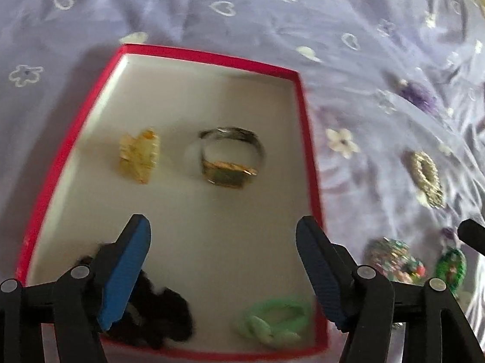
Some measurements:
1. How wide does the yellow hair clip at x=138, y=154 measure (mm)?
about 32 mm
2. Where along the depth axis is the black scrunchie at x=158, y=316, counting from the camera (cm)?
about 13.8 cm
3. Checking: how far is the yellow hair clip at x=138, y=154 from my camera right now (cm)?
about 20.4 cm
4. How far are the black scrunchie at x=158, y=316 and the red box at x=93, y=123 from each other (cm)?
about 18.2 cm
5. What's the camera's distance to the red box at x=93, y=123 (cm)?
about 23.4 cm
